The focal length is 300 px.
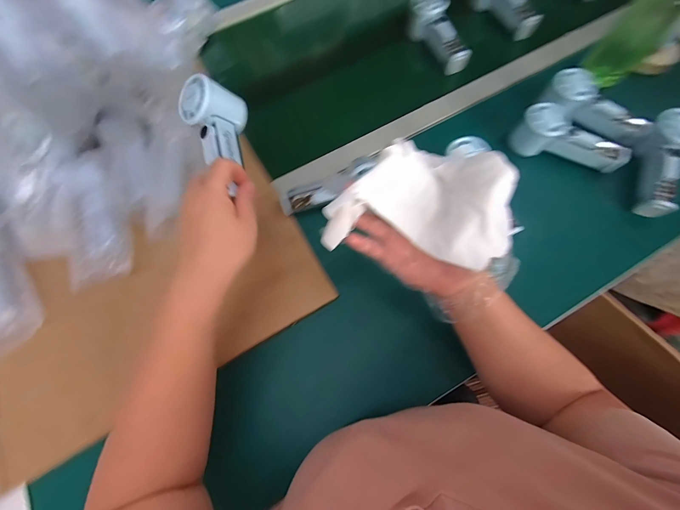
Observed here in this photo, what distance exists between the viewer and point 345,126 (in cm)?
132.8

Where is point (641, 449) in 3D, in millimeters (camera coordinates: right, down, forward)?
(235, 152, 235)

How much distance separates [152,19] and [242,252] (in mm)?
509

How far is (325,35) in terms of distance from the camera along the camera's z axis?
1083mm

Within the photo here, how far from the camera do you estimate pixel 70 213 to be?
1.368ft

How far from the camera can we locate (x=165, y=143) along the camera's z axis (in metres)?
0.439

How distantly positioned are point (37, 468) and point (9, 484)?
24 millimetres

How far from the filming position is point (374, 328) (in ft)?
1.332

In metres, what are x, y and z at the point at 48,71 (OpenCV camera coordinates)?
(-0.434, -0.273, 0.448)

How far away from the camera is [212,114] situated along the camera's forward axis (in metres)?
0.343

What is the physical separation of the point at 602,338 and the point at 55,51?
1.228 metres

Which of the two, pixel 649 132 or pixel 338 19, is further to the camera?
pixel 338 19

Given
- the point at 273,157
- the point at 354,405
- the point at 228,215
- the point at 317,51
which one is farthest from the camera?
the point at 273,157

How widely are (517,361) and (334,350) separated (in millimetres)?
215

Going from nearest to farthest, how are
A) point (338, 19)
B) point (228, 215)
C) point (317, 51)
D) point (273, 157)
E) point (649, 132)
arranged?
point (228, 215) < point (649, 132) < point (338, 19) < point (317, 51) < point (273, 157)

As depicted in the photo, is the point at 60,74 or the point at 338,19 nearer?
the point at 60,74

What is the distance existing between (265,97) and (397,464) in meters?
1.474

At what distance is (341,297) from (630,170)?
46.9 cm

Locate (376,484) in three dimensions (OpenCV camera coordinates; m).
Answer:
(0.027, 0.173, 0.226)

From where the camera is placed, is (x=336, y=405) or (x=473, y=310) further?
(x=336, y=405)

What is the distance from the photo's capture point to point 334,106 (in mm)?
1295

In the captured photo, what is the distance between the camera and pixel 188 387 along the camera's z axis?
271 millimetres

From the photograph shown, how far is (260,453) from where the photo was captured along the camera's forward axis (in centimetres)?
34.9
